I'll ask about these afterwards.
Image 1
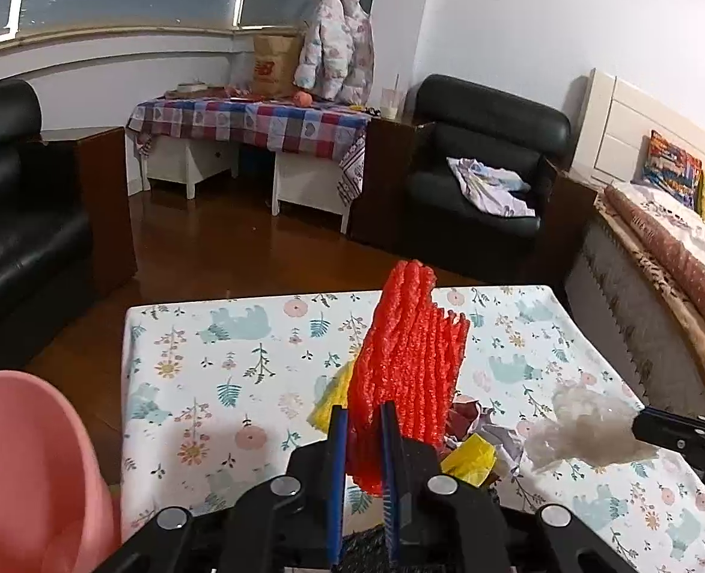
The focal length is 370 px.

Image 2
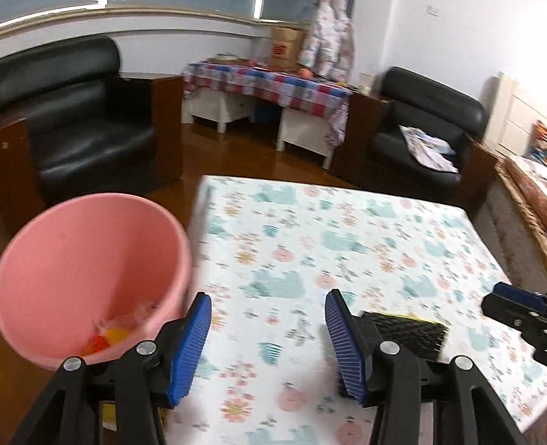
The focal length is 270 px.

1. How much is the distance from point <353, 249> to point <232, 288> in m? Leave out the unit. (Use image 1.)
0.56
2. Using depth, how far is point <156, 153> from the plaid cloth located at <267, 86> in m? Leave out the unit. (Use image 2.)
0.88
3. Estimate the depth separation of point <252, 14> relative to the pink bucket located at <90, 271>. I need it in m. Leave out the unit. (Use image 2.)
1.66
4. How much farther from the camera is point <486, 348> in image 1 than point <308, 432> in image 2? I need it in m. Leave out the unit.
0.21
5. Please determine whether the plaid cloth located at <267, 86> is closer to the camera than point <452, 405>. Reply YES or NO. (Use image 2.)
NO
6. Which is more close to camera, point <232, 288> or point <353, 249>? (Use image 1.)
point <232, 288>
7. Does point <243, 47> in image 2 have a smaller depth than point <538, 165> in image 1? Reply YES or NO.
NO
